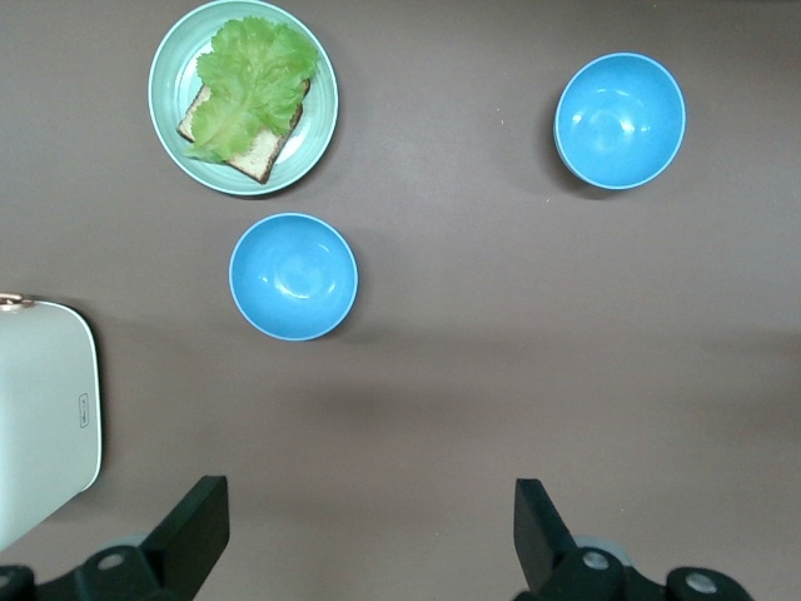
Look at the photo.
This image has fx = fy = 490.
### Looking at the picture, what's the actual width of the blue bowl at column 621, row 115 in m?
around 0.130 metres

